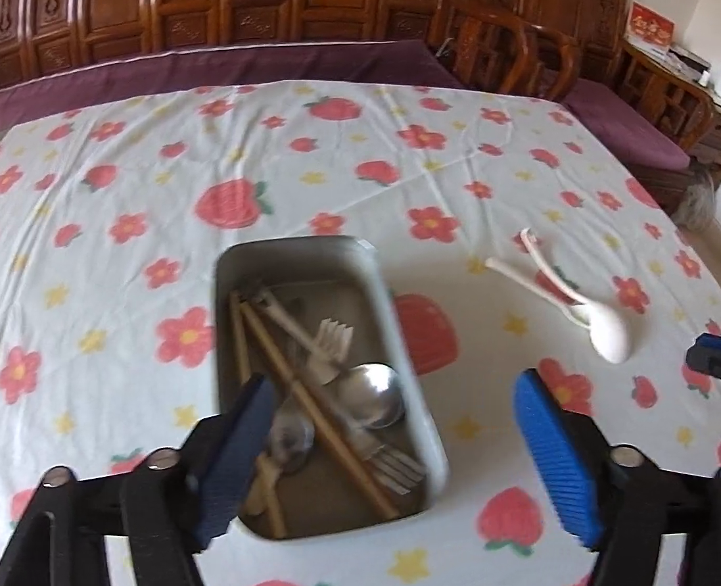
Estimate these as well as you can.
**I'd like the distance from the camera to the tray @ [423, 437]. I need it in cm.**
The depth is 23.3 centimetres.

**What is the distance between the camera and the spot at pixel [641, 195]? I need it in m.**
0.532 metres from the camera.

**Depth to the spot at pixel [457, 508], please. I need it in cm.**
That's 24.3 centimetres.

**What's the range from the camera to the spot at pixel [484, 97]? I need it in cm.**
66.0 centimetres or so.

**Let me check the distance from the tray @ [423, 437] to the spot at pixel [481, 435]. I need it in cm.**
I get 7.1 centimetres.

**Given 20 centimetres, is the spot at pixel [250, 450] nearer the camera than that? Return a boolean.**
true

